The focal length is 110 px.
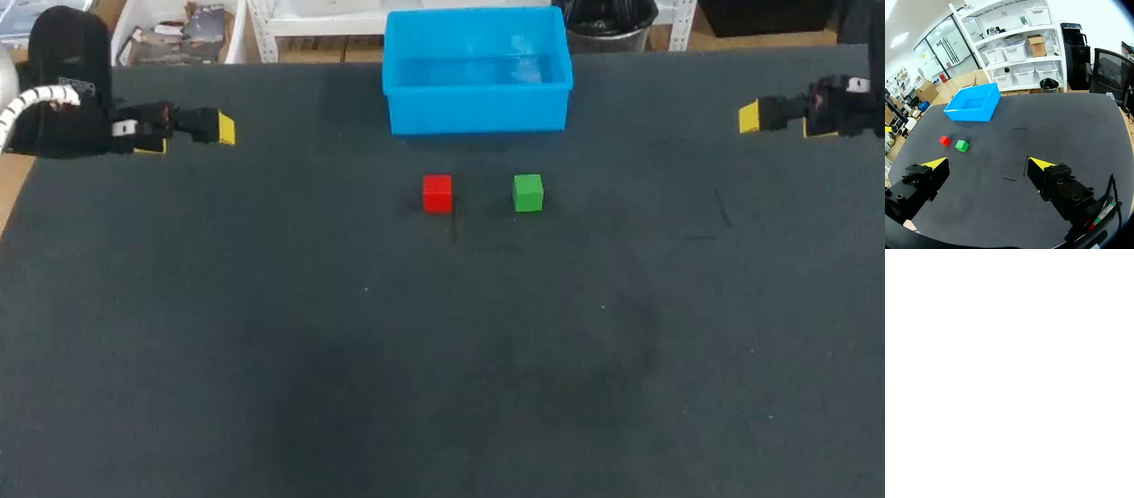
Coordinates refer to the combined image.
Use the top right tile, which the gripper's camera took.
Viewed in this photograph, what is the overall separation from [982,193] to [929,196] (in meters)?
0.215

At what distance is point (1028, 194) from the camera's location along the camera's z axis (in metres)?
0.214

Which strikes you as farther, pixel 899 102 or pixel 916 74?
pixel 916 74

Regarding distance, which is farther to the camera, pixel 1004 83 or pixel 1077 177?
pixel 1004 83

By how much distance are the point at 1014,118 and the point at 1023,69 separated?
4.362 ft

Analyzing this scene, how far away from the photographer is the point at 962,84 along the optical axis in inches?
103.60

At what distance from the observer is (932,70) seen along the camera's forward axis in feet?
10.656

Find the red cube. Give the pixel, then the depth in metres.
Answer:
(944,141), 0.370 metres

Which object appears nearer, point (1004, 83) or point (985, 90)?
point (985, 90)

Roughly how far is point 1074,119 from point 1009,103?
0.259 metres

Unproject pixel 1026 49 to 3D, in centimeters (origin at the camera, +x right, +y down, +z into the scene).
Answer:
(25.0, -93.8, 114.6)

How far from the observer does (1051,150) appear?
10.74 inches

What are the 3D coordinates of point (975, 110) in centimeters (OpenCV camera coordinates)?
(-11.9, -4.9, 37.3)

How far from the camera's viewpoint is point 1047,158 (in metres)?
0.261

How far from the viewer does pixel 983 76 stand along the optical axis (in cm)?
248.0

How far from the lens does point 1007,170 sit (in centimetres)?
27.1

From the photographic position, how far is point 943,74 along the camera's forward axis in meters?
3.310

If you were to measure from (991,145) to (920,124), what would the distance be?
0.613m
